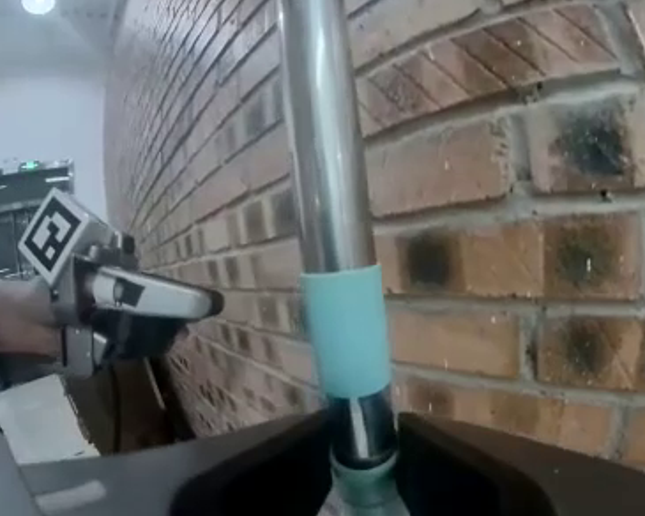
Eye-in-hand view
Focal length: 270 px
* **proximity winner the surface at 237,363 vs the mop at pixel 340,336:** The mop at pixel 340,336.
* **farther object (the surface at 244,292 | the surface at 476,106):** The surface at 244,292.
* **measured depth of the surface at 211,113:** 16.2 inches.
* **the surface at 594,129 distance to camera:** 3.7 inches.
* **spatial distance the mop at pixel 340,336 to the surface at 476,106:** 6.3 inches.
* **range to the surface at 267,121:** 11.7 inches.
* **the surface at 310,55 distance from lens:** 2.9 inches.
